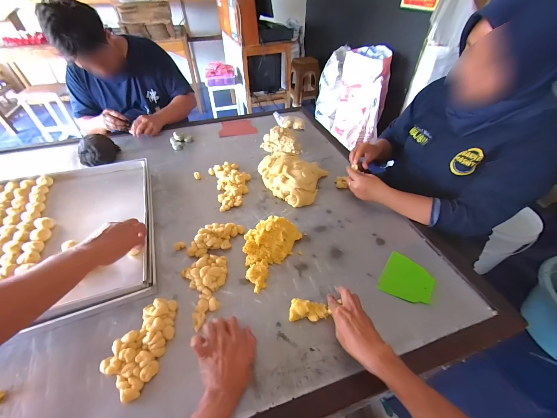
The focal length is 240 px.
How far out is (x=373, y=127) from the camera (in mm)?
1899

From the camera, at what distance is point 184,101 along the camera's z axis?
4.072 ft

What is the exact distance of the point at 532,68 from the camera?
0.582 meters

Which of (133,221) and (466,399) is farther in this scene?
(466,399)

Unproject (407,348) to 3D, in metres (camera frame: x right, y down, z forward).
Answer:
(0.250, 0.271, 0.468)

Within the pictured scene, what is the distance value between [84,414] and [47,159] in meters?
1.156

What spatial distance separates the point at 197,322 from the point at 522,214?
150.9 cm

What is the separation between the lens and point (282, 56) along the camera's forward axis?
2236mm

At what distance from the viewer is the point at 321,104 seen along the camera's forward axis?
2.434 m

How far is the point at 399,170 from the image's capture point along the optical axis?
3.010 feet

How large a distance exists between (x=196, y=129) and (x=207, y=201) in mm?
513

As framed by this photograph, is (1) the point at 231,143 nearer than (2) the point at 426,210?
No

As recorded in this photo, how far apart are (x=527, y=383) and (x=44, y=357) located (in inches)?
64.76

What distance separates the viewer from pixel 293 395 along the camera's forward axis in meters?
0.417

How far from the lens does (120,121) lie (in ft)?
3.337

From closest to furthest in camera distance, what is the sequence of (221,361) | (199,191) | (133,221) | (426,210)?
(221,361)
(133,221)
(426,210)
(199,191)

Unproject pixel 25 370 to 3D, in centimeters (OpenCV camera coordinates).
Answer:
(-47.2, 30.2, 45.0)

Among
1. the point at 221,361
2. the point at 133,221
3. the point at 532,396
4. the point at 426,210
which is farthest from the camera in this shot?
the point at 532,396

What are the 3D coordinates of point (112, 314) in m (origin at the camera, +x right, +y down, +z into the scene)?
(-0.365, 0.231, 0.527)

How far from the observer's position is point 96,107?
1139mm

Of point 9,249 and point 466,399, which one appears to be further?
point 466,399

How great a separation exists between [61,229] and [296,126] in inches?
36.61

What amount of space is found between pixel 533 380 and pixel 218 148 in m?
1.630
